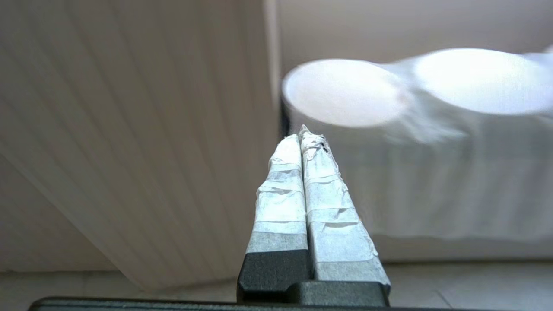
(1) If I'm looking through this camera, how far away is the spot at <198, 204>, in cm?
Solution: 59 cm
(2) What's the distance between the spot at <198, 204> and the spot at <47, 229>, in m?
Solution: 0.41 m
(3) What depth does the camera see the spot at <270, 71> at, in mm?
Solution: 388 mm
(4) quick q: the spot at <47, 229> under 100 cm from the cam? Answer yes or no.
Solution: yes
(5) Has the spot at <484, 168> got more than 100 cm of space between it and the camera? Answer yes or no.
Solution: no
